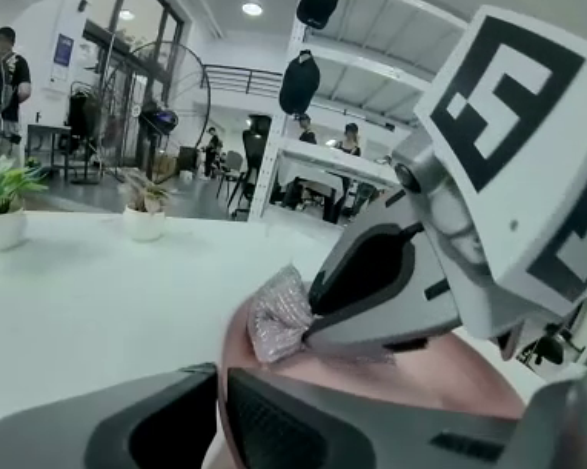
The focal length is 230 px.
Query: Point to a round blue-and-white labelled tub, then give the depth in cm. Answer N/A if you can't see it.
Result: N/A
Query: How far do you reckon the spot at 82,166 is from the spot at 62,79? Roughly is fine.
Result: about 136cm
Query: Where in the image can you see the scrubber? Answer N/A if you can't see it.
Result: 278,317
